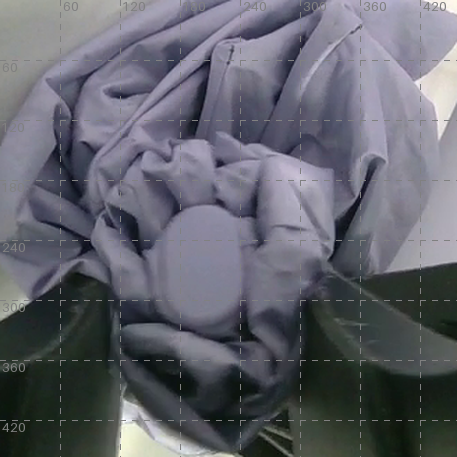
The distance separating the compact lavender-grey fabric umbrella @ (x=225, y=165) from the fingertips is 1.5 in.
